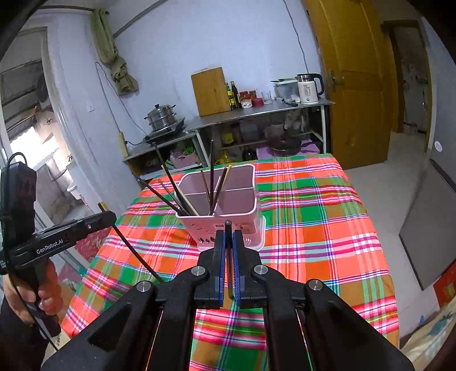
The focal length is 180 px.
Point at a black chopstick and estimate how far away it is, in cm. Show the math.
Location: (222, 178)
Edges: (211, 215), (226, 167)
Span in the image = √((226 − 211)² + (215 − 167)²) = 50 px
Physical span ≈ 8.1 cm
Depth = focal length × physical span / span in the image = 180 × 8.1 / 50 = 29.2 cm
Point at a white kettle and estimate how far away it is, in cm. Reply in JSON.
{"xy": [306, 80], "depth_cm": 99.3}
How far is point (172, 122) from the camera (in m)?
1.41
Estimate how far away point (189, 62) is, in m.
1.31
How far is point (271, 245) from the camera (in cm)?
32.8
